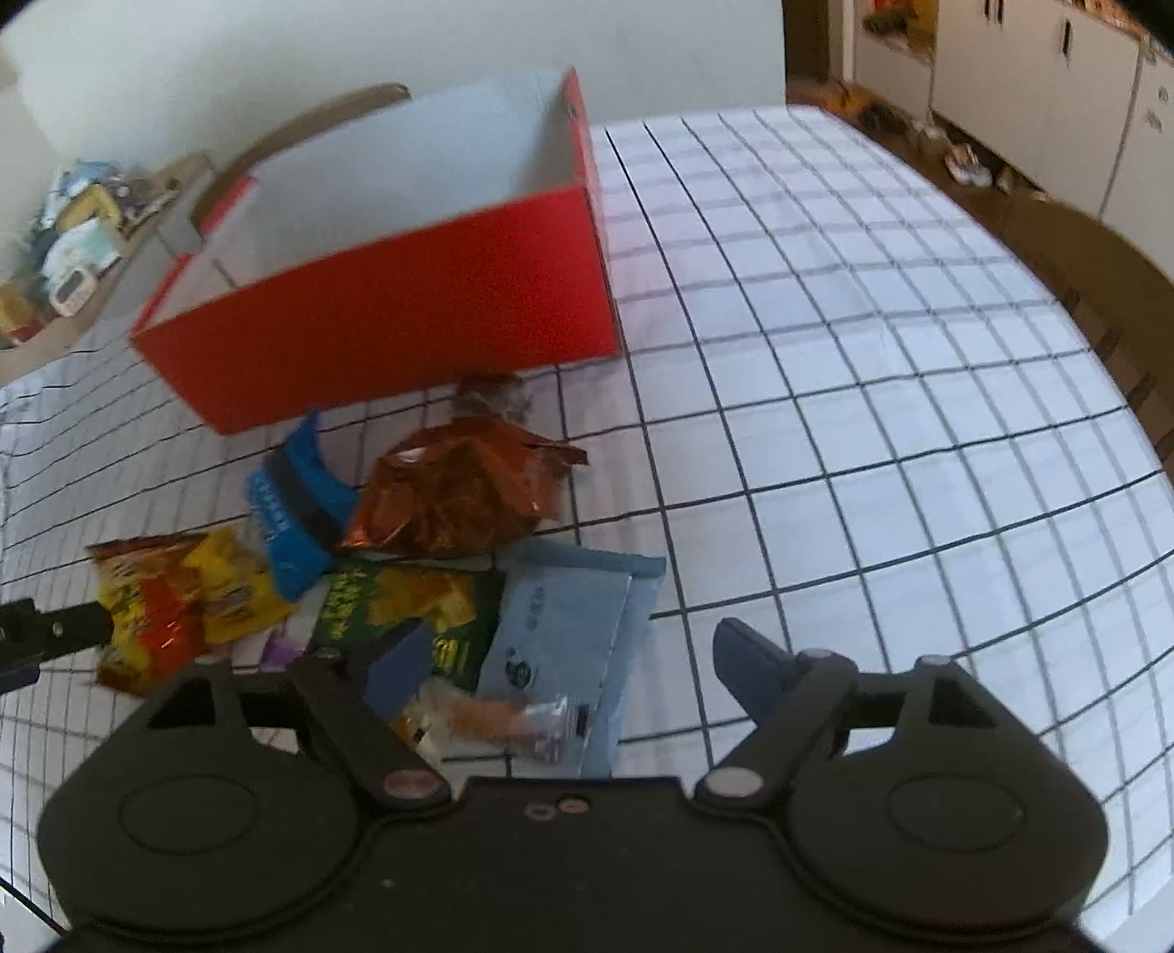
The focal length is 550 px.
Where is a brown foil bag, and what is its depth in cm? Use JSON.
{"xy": [470, 484], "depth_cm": 20.0}
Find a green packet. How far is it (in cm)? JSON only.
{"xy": [373, 597], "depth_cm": 22.3}
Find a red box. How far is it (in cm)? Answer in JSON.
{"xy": [425, 243], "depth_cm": 20.3}
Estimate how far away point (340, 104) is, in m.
0.70
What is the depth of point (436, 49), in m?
0.76
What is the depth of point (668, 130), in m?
0.42
